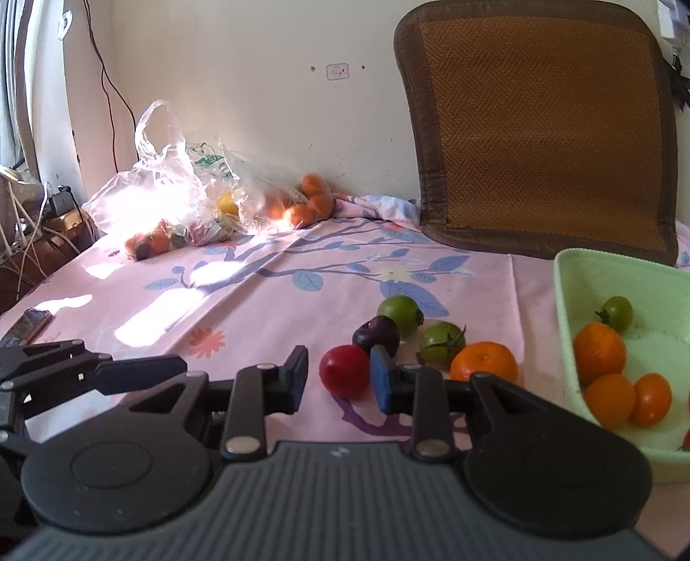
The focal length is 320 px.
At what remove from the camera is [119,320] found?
0.257 metres

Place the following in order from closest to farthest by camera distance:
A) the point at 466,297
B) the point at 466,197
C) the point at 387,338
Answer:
the point at 387,338
the point at 466,297
the point at 466,197

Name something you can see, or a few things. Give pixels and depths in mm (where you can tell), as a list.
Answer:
- pale green tray (561, 302): 135 mm
- red fruit (345, 376): 162 mm
- clear plastic bag (173, 194)
- phone (26, 324)
- green tomato (617, 313)
- brown woven cushion (539, 130): 296 mm

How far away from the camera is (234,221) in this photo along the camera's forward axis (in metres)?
0.407

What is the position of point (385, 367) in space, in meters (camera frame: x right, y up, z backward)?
(0.017, -0.030, -0.105)

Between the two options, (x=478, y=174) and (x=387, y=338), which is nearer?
(x=387, y=338)

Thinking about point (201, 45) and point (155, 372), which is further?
point (201, 45)

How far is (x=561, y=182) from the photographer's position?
311 millimetres

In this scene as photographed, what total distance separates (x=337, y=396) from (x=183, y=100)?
1.937ft

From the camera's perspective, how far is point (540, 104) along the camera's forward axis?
0.925 feet

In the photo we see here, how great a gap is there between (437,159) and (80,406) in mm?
452

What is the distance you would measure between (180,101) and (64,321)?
45.2 centimetres

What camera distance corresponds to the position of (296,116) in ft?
1.435

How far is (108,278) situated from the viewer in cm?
34.4

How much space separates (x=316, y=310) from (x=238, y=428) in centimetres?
18.5

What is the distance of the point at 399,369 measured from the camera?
0.103m

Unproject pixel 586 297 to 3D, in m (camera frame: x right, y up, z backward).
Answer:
(0.180, -0.015, -0.181)

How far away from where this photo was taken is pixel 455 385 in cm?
8.7
